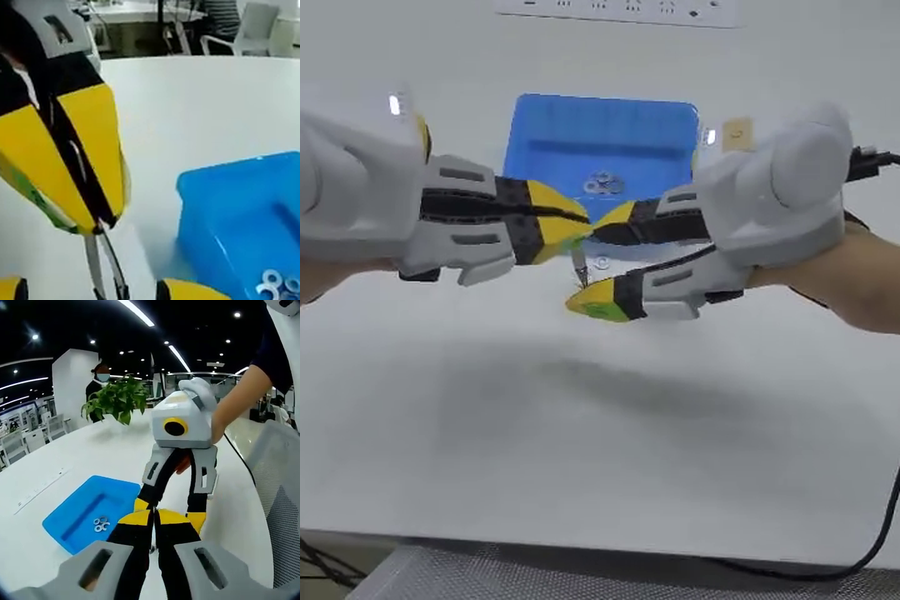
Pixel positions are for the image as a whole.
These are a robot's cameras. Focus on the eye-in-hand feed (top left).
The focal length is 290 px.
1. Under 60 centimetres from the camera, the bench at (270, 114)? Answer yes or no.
yes
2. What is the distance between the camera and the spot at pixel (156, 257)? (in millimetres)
191 millimetres
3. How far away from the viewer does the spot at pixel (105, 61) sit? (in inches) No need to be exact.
25 inches
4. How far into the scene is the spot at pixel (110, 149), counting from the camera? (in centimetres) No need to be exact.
9 centimetres
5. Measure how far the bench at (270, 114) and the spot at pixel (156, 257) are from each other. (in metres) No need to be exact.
0.32 metres
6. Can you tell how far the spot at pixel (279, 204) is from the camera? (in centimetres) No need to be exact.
23 centimetres
